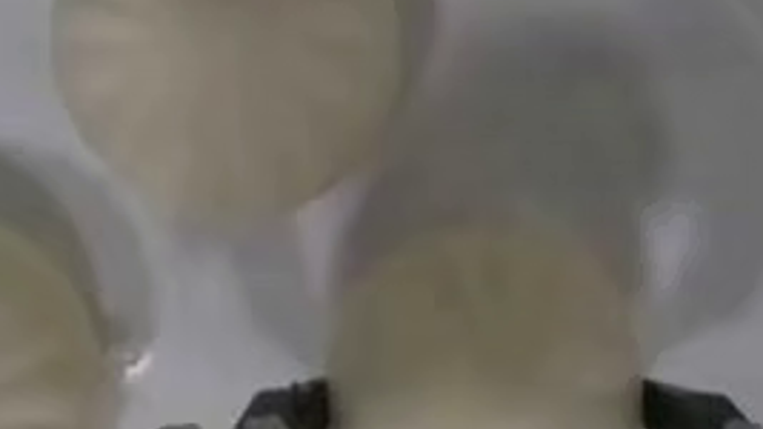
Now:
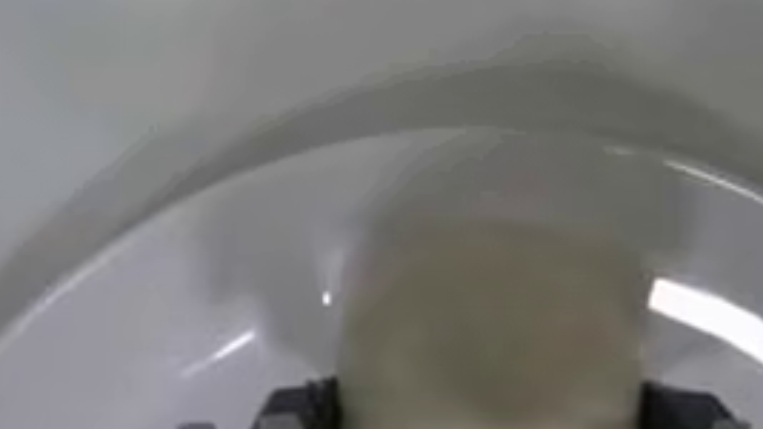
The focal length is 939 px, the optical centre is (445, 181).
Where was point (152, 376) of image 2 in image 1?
out of view
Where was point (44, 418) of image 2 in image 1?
out of view
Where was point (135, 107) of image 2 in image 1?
out of view
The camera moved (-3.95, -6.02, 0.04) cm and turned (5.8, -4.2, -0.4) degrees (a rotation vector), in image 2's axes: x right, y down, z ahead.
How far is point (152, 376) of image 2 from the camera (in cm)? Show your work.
Match in image 1: out of view, so can't triangulate
Depth ≈ 22.8 cm
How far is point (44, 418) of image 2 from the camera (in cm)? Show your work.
Match in image 1: out of view, so can't triangulate
Depth ≈ 22.2 cm
